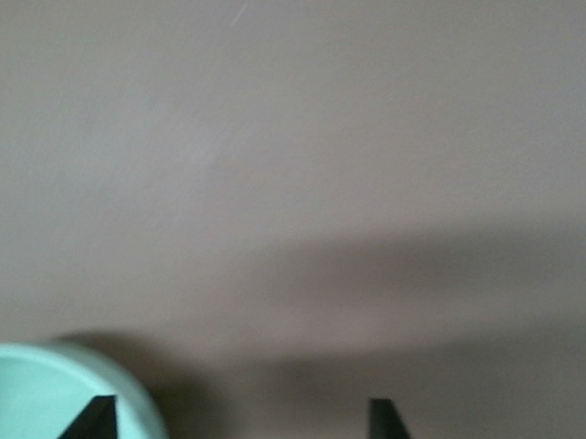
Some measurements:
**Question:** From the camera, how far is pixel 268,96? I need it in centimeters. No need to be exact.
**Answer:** About 23 cm.

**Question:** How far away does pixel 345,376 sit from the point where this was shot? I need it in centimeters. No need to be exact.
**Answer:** About 24 cm from the camera.

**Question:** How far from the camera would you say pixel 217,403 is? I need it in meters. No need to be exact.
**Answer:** Roughly 0.24 m from the viewpoint.

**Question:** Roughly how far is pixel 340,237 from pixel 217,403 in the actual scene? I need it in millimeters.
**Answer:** My estimate is 108 mm.

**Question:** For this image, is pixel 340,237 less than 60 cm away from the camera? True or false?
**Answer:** True.

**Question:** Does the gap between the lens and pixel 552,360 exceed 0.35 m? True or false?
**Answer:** False.

